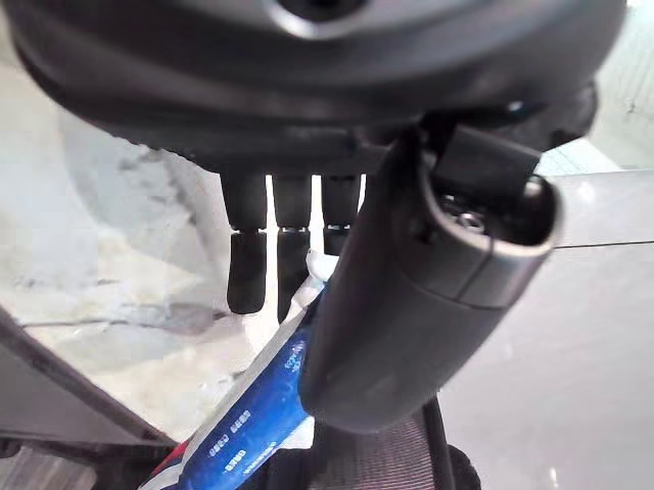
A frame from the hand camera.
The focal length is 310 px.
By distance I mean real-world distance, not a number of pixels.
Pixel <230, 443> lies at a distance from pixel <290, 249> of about 8.4 centimetres.
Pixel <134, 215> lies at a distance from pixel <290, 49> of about 10.6 centimetres.
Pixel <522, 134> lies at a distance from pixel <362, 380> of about 5.6 centimetres.
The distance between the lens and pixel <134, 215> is 12.1 centimetres.
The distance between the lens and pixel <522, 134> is 4.9 centimetres.
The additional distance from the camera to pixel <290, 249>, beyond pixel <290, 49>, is 10.6 centimetres.
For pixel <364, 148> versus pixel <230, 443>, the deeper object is pixel <230, 443>.
